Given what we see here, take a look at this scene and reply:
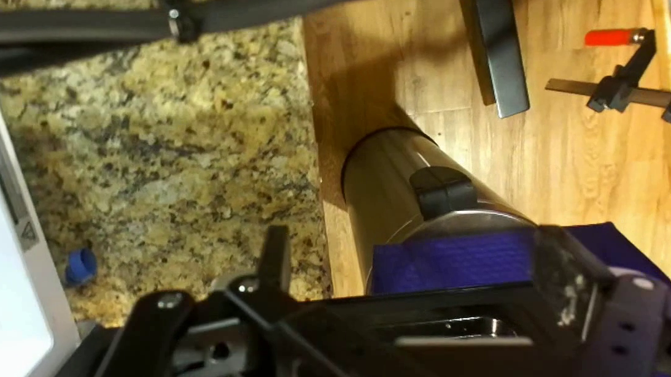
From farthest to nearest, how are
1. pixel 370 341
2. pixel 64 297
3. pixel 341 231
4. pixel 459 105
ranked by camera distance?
pixel 341 231
pixel 459 105
pixel 64 297
pixel 370 341

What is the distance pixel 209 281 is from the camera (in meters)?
0.394

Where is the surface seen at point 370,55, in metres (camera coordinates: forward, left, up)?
(1.186, -0.091, 0.348)

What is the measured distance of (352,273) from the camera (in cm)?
137.6

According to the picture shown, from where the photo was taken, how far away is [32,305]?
0.329 metres

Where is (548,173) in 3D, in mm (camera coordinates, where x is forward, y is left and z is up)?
(1317, -617, 42)

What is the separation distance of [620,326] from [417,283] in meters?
0.442

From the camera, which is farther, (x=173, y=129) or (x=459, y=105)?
(x=459, y=105)

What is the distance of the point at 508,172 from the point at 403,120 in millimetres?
349

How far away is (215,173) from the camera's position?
0.365 meters

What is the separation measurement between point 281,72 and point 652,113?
51.99 inches

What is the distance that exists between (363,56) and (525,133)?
50.8 centimetres

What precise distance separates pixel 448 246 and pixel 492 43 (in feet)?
2.367

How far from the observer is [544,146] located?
1292 mm

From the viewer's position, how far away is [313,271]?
0.397 metres

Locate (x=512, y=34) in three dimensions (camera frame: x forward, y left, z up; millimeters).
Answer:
(1101, -427, 372)

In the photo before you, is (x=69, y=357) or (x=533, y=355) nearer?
(x=533, y=355)

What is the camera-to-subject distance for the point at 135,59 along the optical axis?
0.336 m

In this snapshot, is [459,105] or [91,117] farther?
[459,105]

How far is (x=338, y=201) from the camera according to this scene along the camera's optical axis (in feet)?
4.283

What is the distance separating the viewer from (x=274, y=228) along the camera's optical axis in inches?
5.93

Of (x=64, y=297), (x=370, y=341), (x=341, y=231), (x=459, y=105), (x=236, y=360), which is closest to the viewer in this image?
(x=370, y=341)

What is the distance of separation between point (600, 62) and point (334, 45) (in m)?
0.715
